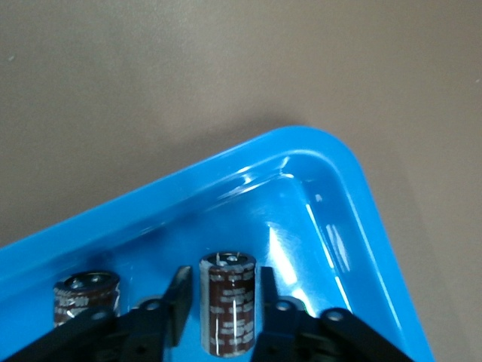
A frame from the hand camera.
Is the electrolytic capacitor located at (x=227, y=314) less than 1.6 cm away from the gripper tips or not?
no

